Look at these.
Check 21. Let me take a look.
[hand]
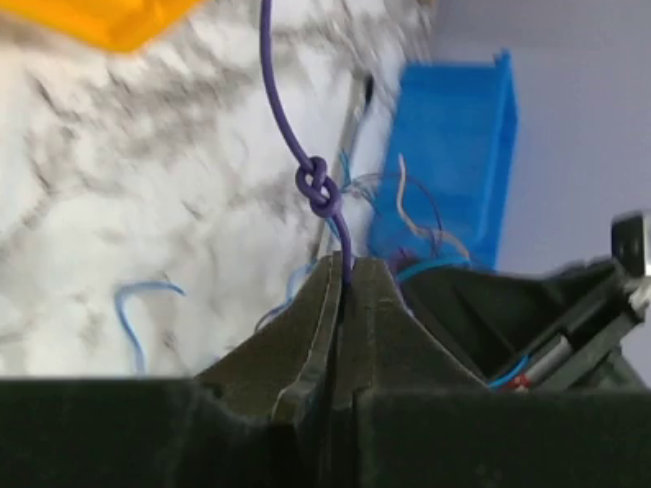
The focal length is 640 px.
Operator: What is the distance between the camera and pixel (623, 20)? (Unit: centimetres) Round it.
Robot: 70 cm, roughly.
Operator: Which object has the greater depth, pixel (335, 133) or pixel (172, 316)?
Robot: Pixel (335, 133) is further away.
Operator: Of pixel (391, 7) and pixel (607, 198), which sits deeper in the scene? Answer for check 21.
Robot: Pixel (607, 198) is farther.
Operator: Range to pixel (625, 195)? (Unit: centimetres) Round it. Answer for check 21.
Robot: Somewhere near 72 cm.
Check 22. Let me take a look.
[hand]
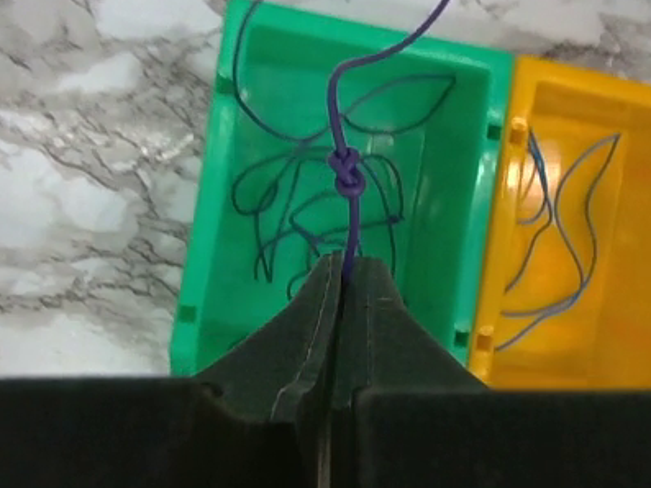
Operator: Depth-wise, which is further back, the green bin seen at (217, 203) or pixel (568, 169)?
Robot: Pixel (568, 169), it's more distant.
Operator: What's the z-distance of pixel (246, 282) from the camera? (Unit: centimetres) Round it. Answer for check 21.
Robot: 43 cm, roughly.
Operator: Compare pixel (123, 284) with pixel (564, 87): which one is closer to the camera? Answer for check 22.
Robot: Pixel (564, 87) is closest.
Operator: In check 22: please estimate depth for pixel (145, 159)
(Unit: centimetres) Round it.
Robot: Roughly 32 cm.
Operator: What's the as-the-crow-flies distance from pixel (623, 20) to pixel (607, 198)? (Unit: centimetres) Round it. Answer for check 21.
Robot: They're about 21 cm apart.
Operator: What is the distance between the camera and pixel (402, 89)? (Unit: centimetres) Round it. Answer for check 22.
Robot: Maybe 33 cm.
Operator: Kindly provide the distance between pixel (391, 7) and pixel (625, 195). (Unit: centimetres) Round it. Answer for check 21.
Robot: Best guess: 35 cm.
